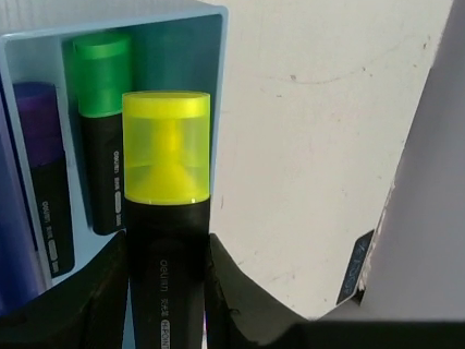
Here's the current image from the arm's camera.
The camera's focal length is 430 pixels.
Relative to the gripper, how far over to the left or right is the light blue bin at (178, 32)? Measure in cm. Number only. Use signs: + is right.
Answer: 0.3
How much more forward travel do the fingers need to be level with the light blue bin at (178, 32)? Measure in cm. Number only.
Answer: 6.5
